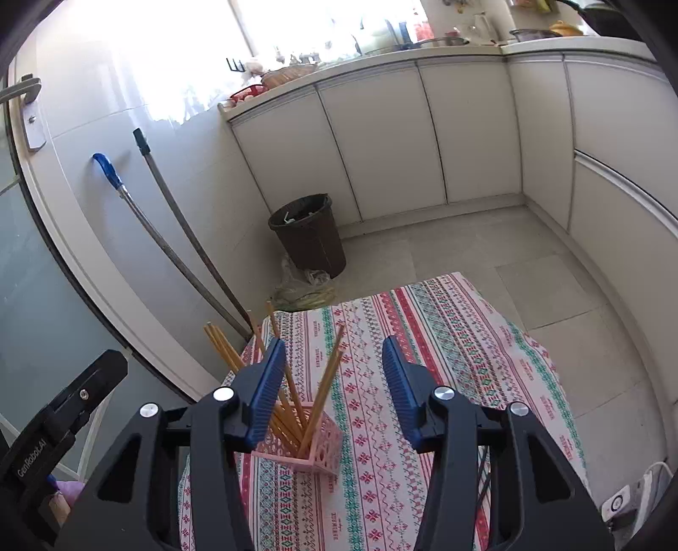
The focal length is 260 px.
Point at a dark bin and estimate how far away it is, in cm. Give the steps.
Position in the image: (312, 242)
Edge pixels: (283, 245), (337, 232)
Apparent span = sqrt((337 - 283)^2 + (245 - 232)^2) = 56 px
Physical span ≈ 21.1 cm
Depth = focal length * physical span / apparent span = 260 * 21.1 / 56 = 98.0 cm
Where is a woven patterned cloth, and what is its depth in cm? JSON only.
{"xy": [445, 328], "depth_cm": 39.7}
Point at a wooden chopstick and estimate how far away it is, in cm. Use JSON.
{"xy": [302, 418], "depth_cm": 27.0}
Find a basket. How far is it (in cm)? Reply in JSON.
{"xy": [253, 90], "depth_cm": 88.1}
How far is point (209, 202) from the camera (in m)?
0.767
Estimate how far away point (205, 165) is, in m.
0.758
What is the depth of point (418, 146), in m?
0.910
